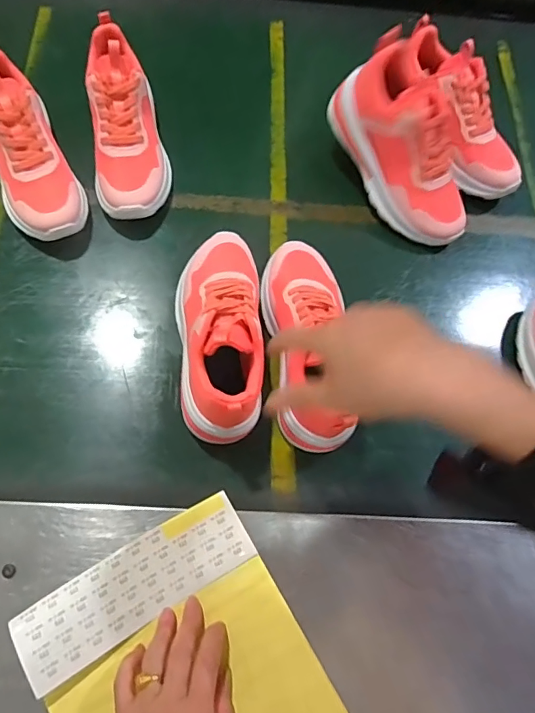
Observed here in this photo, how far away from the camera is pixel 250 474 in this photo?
481mm

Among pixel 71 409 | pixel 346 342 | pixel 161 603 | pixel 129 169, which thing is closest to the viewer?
pixel 346 342

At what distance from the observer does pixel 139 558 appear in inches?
15.98

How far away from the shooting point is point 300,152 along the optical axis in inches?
53.94

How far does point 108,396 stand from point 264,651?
11.07 inches

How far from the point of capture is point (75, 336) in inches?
20.09

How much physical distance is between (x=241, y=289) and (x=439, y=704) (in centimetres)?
42.5

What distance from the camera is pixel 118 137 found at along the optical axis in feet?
1.750

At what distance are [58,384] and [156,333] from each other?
0.119 meters

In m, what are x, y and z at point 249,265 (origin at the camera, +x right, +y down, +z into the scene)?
(-0.025, -0.098, 0.523)

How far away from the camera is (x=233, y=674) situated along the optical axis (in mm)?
391

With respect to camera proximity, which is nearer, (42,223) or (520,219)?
(42,223)

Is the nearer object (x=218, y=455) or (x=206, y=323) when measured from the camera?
(x=206, y=323)

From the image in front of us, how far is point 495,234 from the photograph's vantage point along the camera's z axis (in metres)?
0.653

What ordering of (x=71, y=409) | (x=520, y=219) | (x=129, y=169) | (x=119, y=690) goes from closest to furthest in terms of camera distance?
(x=119, y=690), (x=71, y=409), (x=129, y=169), (x=520, y=219)

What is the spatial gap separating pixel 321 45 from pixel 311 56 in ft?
0.107

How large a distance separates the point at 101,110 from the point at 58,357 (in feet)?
0.930

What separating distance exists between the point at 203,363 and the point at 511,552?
0.327m

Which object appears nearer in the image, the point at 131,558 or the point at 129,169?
the point at 131,558

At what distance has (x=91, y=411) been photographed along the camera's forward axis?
48.2cm

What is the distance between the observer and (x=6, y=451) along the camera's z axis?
448 millimetres

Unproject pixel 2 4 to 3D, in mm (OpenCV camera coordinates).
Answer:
(-584, -766, 991)

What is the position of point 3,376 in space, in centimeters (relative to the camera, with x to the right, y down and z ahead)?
(-28.3, 2.3, 47.4)
